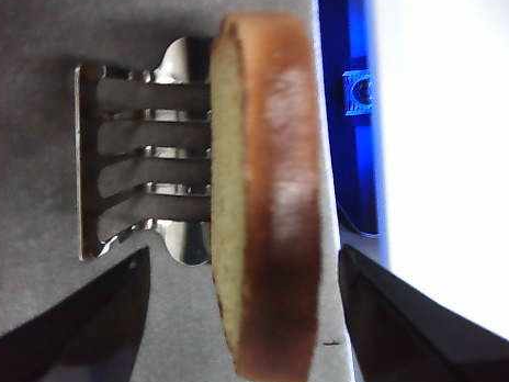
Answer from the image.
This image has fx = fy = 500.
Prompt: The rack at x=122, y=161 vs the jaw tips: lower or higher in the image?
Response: higher

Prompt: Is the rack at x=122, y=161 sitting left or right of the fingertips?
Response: left

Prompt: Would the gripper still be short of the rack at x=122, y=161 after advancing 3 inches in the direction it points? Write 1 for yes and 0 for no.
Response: 1

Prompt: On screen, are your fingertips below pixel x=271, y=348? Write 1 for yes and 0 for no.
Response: 0

